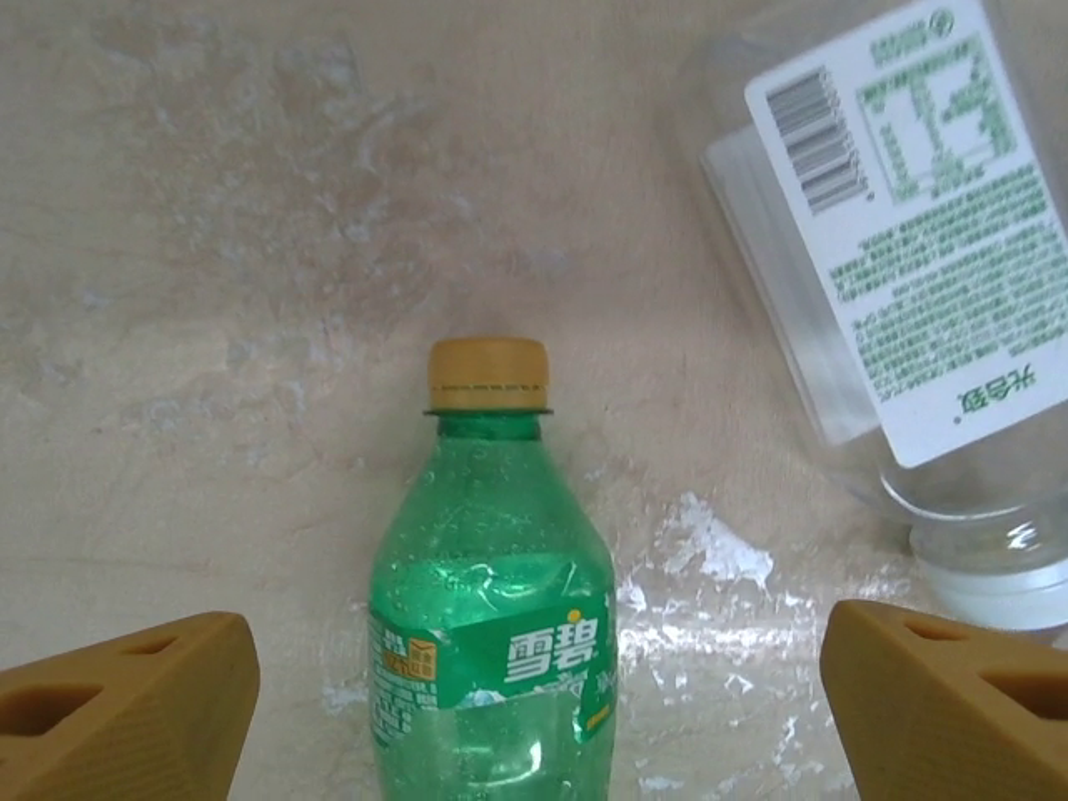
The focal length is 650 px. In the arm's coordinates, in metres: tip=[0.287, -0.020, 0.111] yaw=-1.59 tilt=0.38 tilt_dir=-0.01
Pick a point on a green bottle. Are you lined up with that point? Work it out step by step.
Green bottle: pixel (493, 634)
Going straight down, the gripper lands at: (532, 530)
Error right in the image ≈ -0.009 m
Error up in the image ≈ -0.020 m
Image right, in the arm's axes = (cos(yaw), sin(yaw)) = (cos(-1.59), sin(-1.59)) = (-0.019, -1.000)
Image up, in the arm's axes = (-sin(yaw), cos(yaw)) = (1.000, -0.019)
Move = error right × image right + error up × image up = -0.009 × (-0.019, -1.000) + (-0.020) × (1.000, -0.019) = (-0.020, 0.009) m
New position = tip + move = (0.287, -0.020) + (-0.020, 0.009) = (0.267, -0.011) m
Length of the move = √((-0.020)² + 0.009²) = 0.022 m
Lined up (within 0.02 m)? 0.022 ≥ 0.02, so no
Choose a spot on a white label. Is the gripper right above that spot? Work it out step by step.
White label: pixel (901, 234)
Going straight down, the gripper lands at: (532, 530)
Error right in the image ≈ 0.079 m
Error up in the image ≈ 0.066 m
Image right, in the arm's axes = (cos(yaw), sin(yaw)) = (cos(-1.59), sin(-1.59)) = (-0.019, -1.000)
Image up, in the arm's axes = (-sin(yaw), cos(yaw)) = (1.000, -0.019)
Move = error right × image right + error up × image up = 0.079 × (-0.019, -1.000) + 0.066 × (1.000, -0.019) = (0.064, -0.080) m
New position = tip + move = (0.287, -0.020) + (0.064, -0.080) = (0.351, -0.100) m
Length of the move = √(0.064² + (-0.080)²) = 0.102 m
Lined up (within 0.02 m)? 0.102 ≥ 0.02, so no
